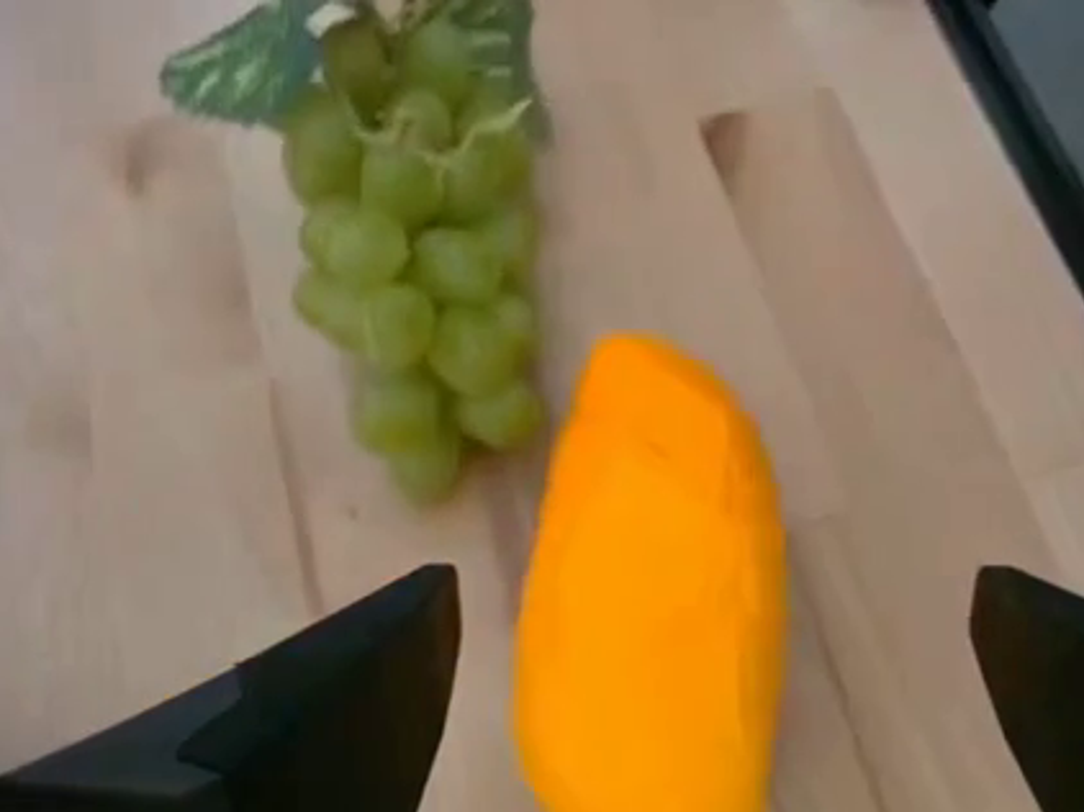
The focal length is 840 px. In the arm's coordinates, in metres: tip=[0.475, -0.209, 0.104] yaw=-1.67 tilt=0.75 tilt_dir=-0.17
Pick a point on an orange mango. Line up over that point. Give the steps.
Orange mango: at (656, 646)
Going straight down, the gripper lands at: (676, 676)
Gap right in the image ≈ -0.005 m
Gap up in the image ≈ 0.006 m
Image right, in the arm's axes = (cos(yaw), sin(yaw)) = (cos(-1.67), sin(-1.67)) = (-0.099, -0.995)
Image up, in the arm's axes = (-sin(yaw), cos(yaw)) = (0.995, -0.099)
Move = gap right × image right + gap up × image up = -0.005 × (-0.099, -0.995) + 0.006 × (0.995, -0.099) = (0.006, 0.004) m
New position = tip + move = (0.475, -0.209) + (0.006, 0.004) = (0.481, -0.205) m
Distance to move = √(0.006² + 0.004²) = 0.007 m
Lined up before the move (within 0.02 m)? 0.007 < 0.02, so yes
